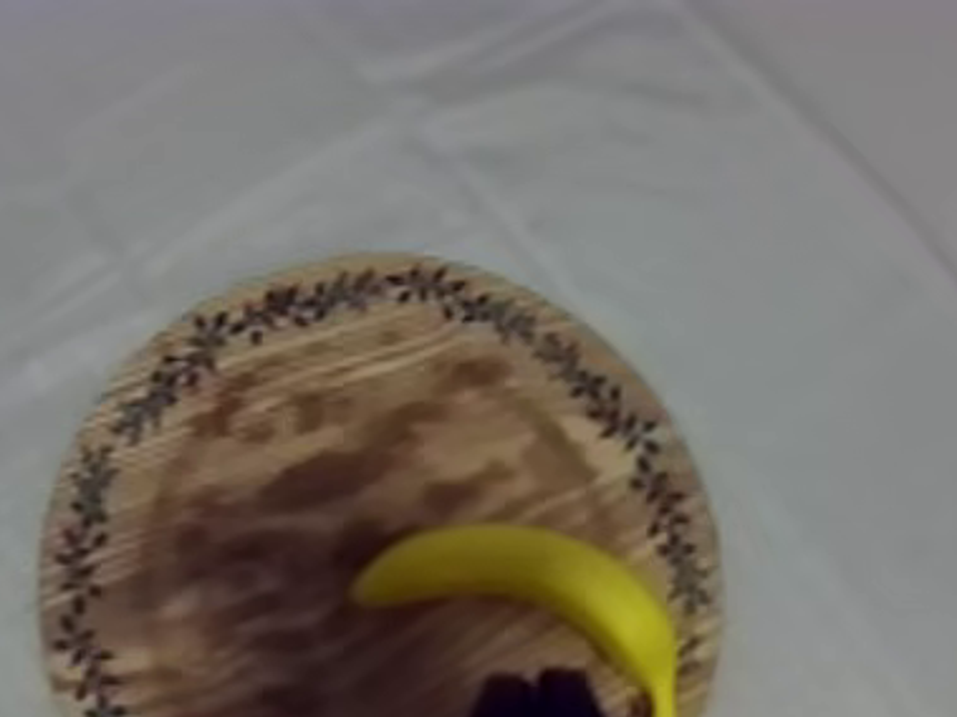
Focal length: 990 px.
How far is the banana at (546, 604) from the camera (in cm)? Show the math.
True size ≈ 12.3 cm
Opposite edges: (399, 541), (672, 659)
Size in the image = √((672 − 399)² + (659 − 541)²) = 297 px
Depth = focal length × true size / size in the image = 990 × 12.3 / 297 = 41.0 cm
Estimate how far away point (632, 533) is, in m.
0.44
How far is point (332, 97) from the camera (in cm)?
47.8
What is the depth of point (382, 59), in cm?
49.1
